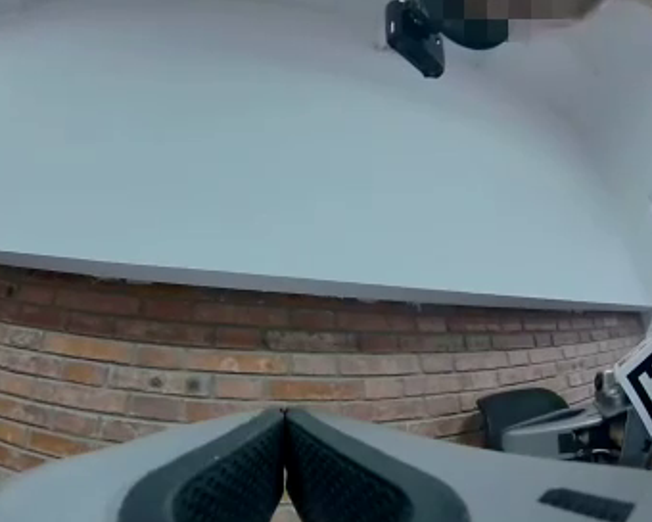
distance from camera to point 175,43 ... 92.1 cm.
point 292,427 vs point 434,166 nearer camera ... Point 292,427.
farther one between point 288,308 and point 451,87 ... Point 451,87.
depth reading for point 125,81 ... 74.2 cm.
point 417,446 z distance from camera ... 7.7 cm.
